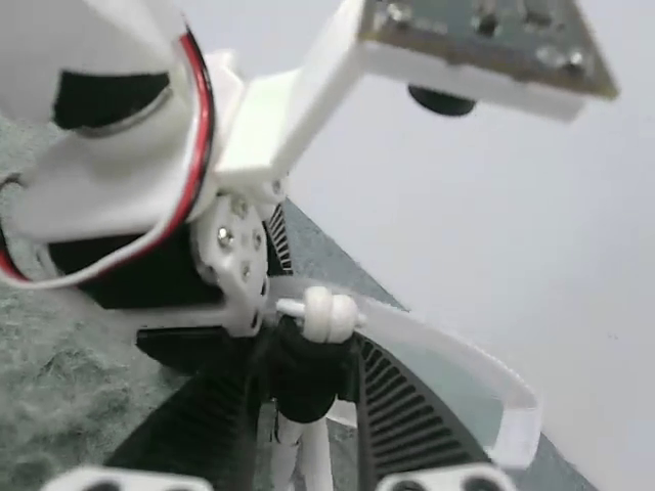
The white knob located at 322,312 has a depth from the camera of 118 millimetres.
The distance from the camera to point 610,456 is 446 millimetres.
Of point 259,32 and point 607,303, the one nearer the lens is point 607,303.
Measured from the camera, point 228,384 is 100 millimetres away.
The camera sees point 294,53 at a depth of 531 millimetres.
Of the two, point 290,242 and point 223,475, the farther is point 290,242.
The direct distance between the white knob located at 322,312 and point 259,32 works out to 511 millimetres.
From point 610,456 to point 228,384 it is 483 millimetres.
